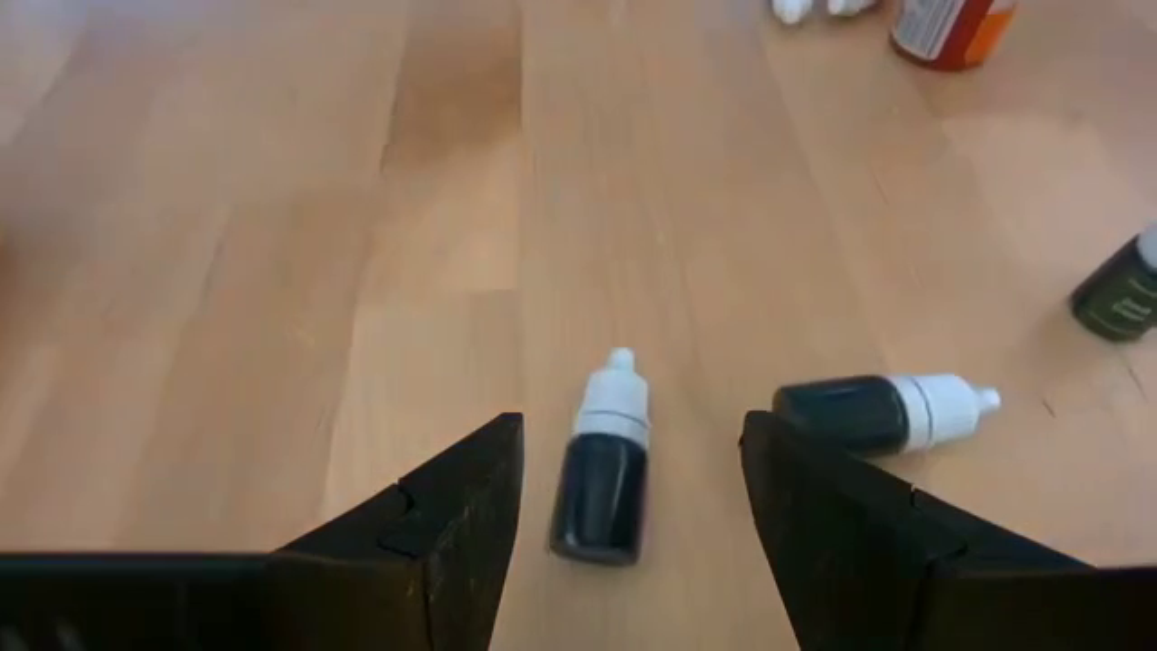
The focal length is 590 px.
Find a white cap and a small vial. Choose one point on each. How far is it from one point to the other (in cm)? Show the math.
White cap: at (611, 413), depth: about 12.6 cm
Small vial: at (597, 525), depth: about 11.5 cm
Gap across the image: about 2.1 cm
Depth gap = 12.6 - 11.5 = 1.1 cm
Distance = sqrt(gap across the image^2 + depth gap^2) = sqrt(2.1^2 + 1.1^2) = 2.4 cm
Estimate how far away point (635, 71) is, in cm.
21.9
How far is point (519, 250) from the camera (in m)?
0.175
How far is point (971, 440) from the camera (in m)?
0.136
